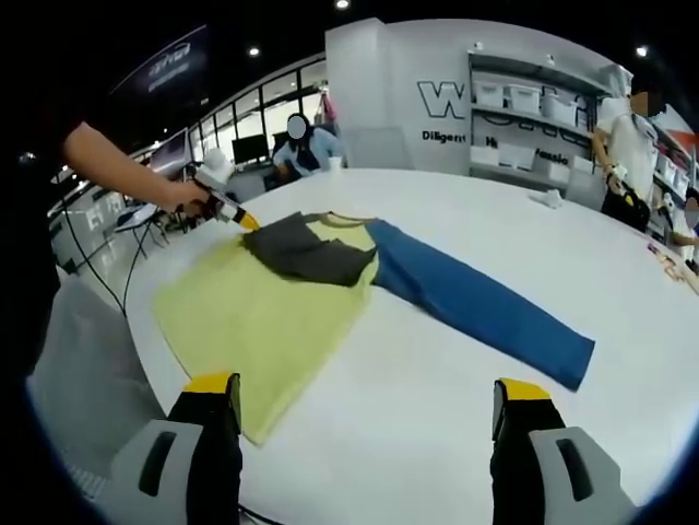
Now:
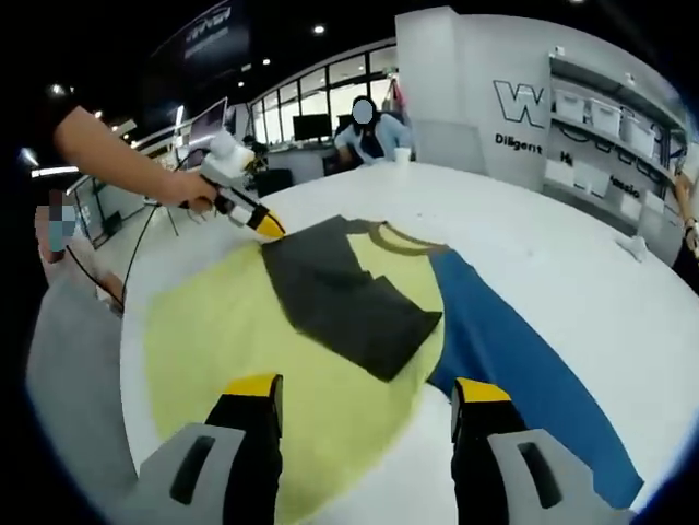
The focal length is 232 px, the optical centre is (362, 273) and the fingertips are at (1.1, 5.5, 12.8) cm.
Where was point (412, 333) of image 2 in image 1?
[359, 262]
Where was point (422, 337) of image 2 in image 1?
[365, 263]
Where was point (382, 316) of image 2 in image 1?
[338, 258]
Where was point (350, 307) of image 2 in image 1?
[316, 259]
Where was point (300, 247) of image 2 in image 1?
[275, 232]
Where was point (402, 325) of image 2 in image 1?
[352, 259]
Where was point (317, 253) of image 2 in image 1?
[287, 234]
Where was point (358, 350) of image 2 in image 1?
[328, 276]
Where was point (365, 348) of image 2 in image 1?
[331, 274]
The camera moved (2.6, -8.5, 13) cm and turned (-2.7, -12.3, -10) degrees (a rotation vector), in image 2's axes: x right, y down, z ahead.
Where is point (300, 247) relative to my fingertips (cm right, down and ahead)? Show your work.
Same point in image 1: (275, 232)
Lens distortion: too large to triangulate
Depth by eye ≈ 34.9 cm
Right of the camera ≈ -9.6 cm
Down from the camera ≈ -4.1 cm
From the fingertips = (right, down, depth) − fingertips = (-9.6, -4.1, 34.9) − (1.1, 5.5, 12.8) = (-10.7, -9.6, 22.1) cm
Between the fingers? no
